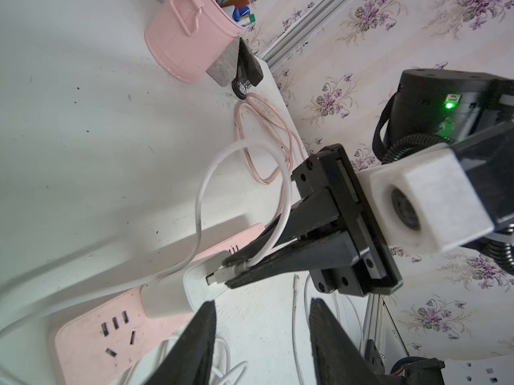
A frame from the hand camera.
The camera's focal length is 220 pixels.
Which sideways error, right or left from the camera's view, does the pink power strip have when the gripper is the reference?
left
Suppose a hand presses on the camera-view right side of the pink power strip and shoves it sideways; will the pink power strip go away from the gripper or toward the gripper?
away from the gripper
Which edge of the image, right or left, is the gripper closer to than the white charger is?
right
